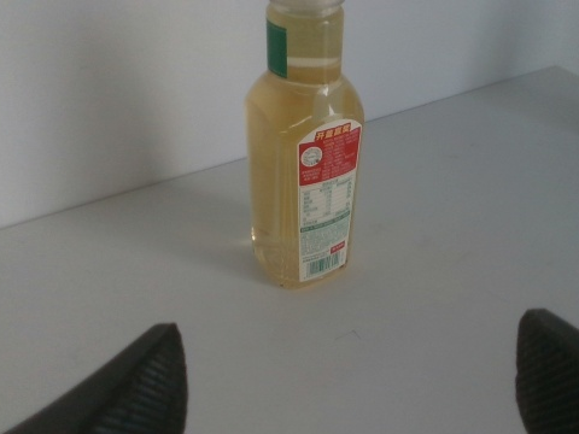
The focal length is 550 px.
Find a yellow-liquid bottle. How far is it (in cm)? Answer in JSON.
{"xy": [303, 103], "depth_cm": 29.2}
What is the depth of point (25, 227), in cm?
41.4
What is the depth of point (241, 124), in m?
0.480
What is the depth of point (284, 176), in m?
0.313
